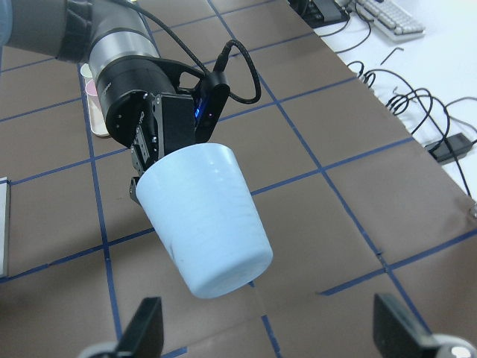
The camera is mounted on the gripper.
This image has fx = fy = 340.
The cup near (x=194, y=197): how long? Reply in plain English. My estimate is 98 mm.
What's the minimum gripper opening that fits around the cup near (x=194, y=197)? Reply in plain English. The cup near (x=194, y=197): about 64 mm.
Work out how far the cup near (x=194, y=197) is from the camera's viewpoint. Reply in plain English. Looks like 213 mm.
